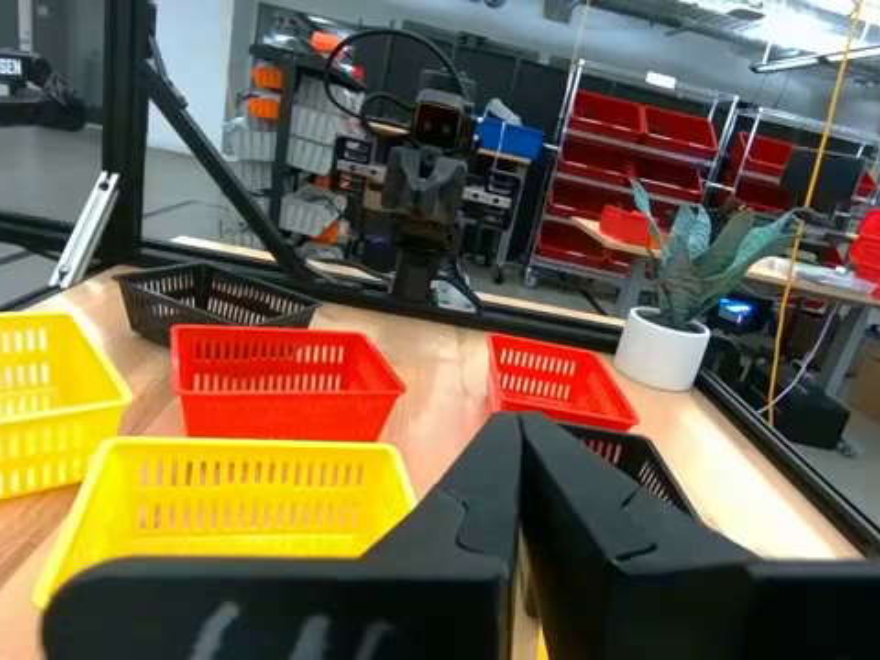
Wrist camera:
To approach the yellow basket located at (0, 396), should a gripper at the image's centre head right or left in the picture?
left
Would the left arm have the shorter reach to the yellow basket located at (0, 396), if arms stood at the photo's left and right edges?
yes
